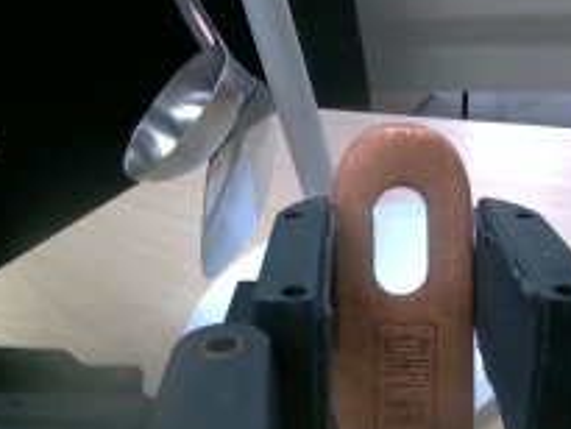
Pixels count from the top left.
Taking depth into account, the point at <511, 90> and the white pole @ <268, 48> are 140.4 centimeters apart.
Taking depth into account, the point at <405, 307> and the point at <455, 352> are 1.0 centimeters apart.
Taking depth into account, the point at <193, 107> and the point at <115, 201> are 34.1 centimeters apart.
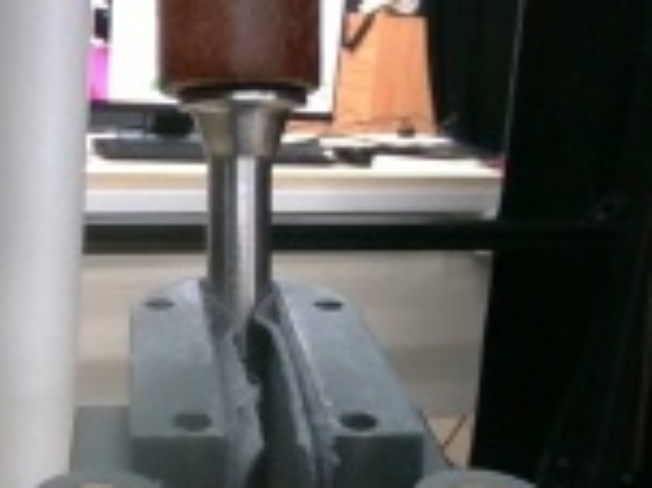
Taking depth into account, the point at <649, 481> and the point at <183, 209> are 82.2 centimeters apart.
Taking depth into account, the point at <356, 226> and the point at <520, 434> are 47.8 centimeters apart.
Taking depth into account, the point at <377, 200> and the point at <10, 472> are 126.9 centimeters apart.
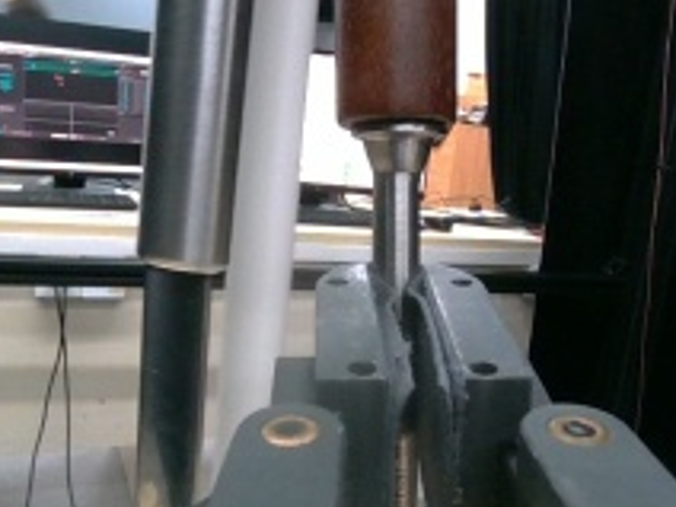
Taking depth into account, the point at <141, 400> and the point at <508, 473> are 10.6 centimeters apart.
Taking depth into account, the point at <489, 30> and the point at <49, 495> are 177.8 centimeters apart.
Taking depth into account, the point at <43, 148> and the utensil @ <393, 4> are 166.0 centimeters apart.
